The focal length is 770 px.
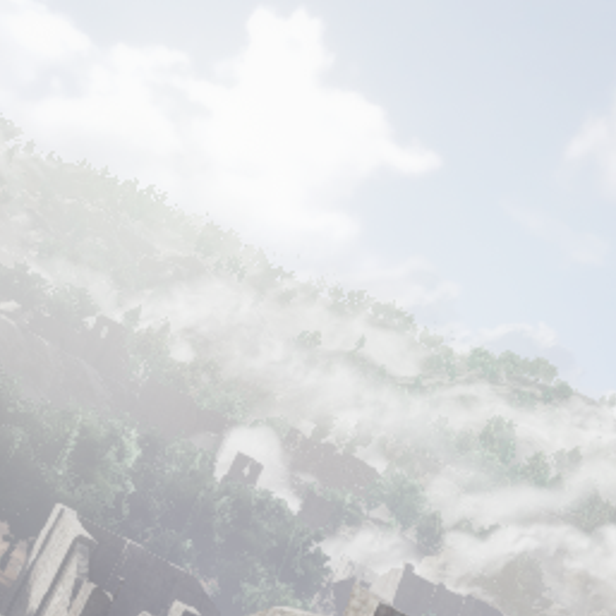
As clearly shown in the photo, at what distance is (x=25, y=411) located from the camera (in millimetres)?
58675

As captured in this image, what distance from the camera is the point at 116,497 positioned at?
208 feet

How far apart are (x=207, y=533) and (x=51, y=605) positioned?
40.2 meters

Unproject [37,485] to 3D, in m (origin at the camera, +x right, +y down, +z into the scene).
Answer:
(-19.57, 11.85, 56.30)

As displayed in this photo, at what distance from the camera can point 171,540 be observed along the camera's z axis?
69.1 metres

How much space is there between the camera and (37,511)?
183ft

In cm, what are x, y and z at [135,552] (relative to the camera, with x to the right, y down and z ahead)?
(-1143, 1461, 5209)

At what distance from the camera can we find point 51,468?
56676mm

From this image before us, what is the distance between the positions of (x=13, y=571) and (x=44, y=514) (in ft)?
28.1

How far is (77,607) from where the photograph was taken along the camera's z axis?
40907 mm

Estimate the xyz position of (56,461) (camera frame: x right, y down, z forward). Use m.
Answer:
(-19.58, 10.95, 60.30)

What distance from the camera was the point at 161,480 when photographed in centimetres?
7901

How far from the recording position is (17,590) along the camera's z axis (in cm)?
4865

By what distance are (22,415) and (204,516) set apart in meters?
28.9

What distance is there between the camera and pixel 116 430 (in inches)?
2442
